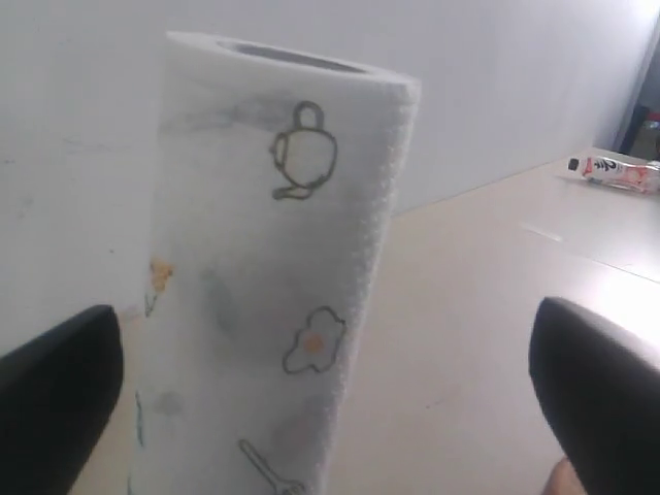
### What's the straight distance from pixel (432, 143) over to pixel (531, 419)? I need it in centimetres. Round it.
46cm.

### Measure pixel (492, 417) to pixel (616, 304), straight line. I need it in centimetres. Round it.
31cm.

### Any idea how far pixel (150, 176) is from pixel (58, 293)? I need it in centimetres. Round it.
10cm.

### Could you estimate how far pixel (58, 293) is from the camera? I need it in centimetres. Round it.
34cm.

